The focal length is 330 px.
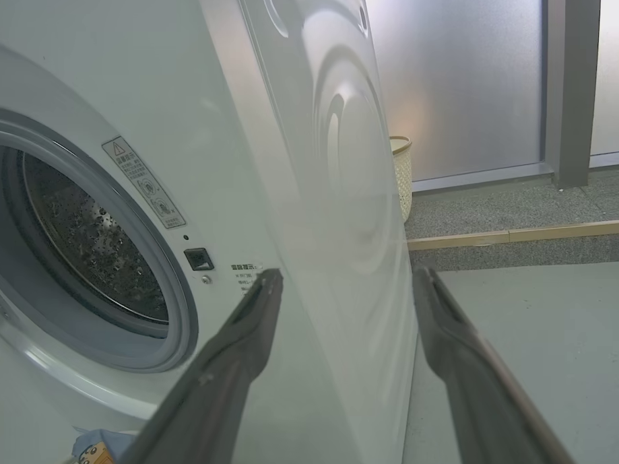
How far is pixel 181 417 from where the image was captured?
0.064m

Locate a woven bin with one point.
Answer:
(401, 170)

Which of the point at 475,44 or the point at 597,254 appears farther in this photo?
the point at 475,44

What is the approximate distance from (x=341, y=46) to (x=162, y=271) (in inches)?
12.10

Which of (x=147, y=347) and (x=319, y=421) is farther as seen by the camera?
(x=147, y=347)

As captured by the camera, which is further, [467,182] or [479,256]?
[467,182]

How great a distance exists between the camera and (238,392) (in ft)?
0.245

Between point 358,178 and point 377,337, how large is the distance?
0.698 ft

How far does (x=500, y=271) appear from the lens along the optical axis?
2.820 ft

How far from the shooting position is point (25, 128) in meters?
0.296

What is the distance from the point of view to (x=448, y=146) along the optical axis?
109.3 centimetres

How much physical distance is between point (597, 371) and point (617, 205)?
0.477 m

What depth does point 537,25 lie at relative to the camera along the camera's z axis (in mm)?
856

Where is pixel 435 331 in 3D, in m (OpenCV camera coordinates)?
(0.033, 0.026, 0.085)

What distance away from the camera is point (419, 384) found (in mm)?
645

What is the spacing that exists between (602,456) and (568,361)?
0.588 feet

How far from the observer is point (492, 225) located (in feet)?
2.837

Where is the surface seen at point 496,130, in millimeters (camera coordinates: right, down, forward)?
(611, -333, 1023)

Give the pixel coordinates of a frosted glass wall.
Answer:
(469,76)
